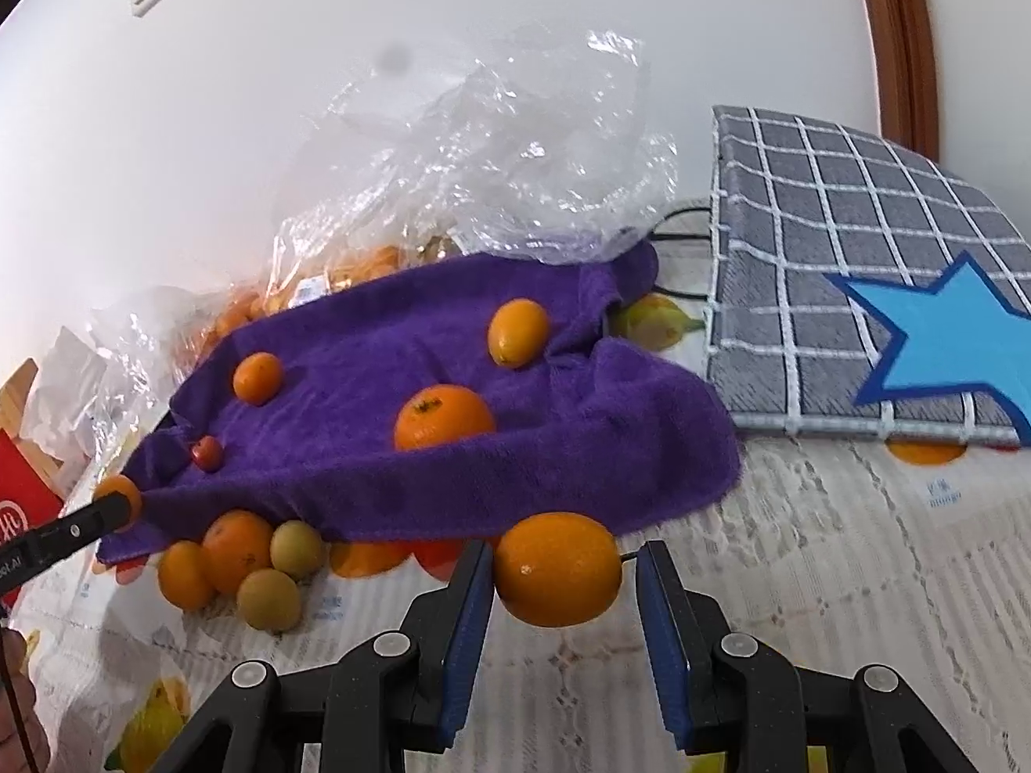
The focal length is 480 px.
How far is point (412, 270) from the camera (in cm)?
32.9
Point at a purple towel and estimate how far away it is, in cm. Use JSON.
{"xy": [347, 400], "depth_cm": 27.2}
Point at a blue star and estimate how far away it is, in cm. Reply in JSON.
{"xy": [909, 306], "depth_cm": 19.8}
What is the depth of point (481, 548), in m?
0.110
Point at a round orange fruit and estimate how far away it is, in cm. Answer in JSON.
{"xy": [558, 580], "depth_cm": 11.1}
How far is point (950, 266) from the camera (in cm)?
20.8
